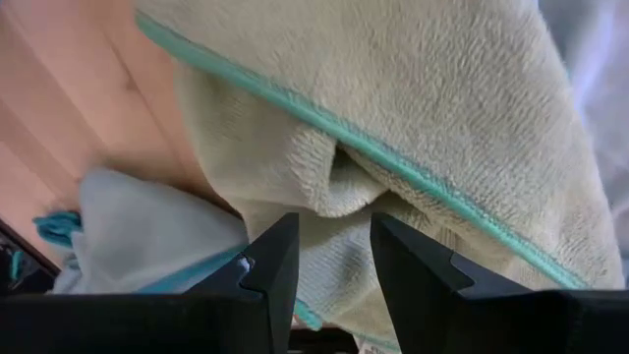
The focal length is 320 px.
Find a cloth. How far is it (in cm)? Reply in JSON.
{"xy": [370, 104], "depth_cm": 9.9}
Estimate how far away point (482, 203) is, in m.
0.106
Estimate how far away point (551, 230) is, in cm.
11.4
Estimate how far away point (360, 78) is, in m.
0.097
